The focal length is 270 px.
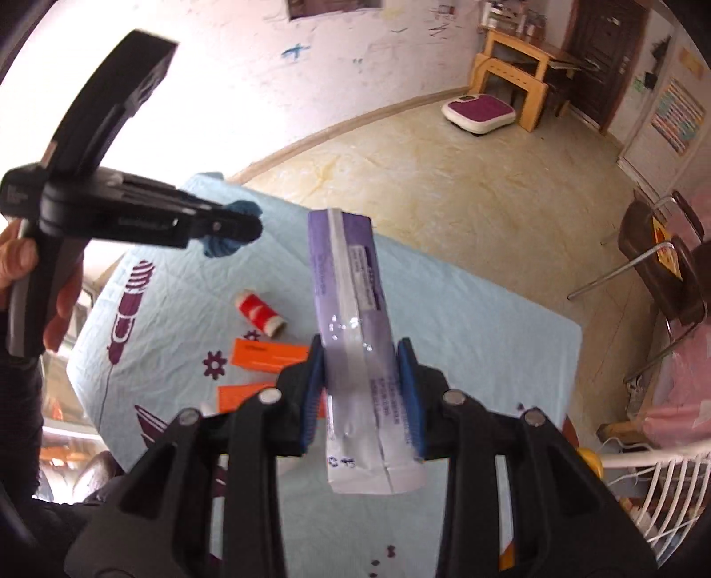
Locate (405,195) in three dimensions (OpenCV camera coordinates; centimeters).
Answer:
(22.3, -40.5, 126.3)

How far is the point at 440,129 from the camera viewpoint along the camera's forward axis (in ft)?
5.036

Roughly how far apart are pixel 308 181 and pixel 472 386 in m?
1.319

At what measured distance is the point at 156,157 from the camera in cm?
88.9

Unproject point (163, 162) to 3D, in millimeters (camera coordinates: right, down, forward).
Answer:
(-894, -535, 936)

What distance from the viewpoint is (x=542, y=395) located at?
20.3 centimetres

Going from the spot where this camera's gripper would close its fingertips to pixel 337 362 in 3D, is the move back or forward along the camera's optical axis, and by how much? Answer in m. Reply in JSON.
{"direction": "back", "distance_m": 0.025}

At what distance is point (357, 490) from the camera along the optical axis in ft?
0.256

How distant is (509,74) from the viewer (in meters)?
1.388

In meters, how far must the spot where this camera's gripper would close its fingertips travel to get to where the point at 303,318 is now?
0.123

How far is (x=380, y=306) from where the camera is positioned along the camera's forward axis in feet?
0.379

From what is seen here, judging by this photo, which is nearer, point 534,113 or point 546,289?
point 546,289

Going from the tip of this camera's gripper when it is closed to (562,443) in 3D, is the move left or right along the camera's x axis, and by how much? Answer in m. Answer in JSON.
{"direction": "right", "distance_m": 0.055}

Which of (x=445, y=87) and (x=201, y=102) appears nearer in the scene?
(x=201, y=102)

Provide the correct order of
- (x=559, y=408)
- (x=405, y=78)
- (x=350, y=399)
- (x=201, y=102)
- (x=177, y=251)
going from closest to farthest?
(x=350, y=399), (x=559, y=408), (x=177, y=251), (x=201, y=102), (x=405, y=78)

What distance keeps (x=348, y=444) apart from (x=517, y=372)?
0.199 m

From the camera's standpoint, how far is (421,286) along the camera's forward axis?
0.251 meters

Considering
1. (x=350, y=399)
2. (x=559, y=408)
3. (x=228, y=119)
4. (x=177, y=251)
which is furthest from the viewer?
(x=228, y=119)

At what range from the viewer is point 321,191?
1.290m

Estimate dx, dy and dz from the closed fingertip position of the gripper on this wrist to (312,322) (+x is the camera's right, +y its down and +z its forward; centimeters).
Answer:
(-4.3, 0.1, 11.1)

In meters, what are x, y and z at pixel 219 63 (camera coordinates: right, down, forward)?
(-0.581, -0.897, 0.760)

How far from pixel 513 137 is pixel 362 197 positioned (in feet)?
4.169

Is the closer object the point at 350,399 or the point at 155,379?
the point at 350,399

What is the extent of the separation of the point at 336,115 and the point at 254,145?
0.510 metres

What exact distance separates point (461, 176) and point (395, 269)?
129.5 cm

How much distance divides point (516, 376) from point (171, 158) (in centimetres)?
140.4

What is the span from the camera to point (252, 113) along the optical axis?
1.067 metres
